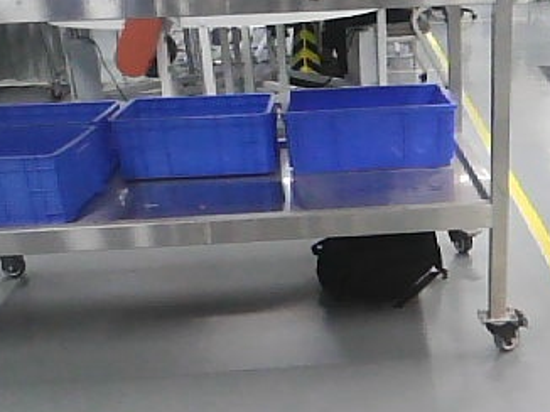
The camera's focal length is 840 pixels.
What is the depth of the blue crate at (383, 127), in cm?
217.9
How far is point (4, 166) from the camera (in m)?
1.859
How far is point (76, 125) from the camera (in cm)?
229.0
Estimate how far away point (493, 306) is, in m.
1.997
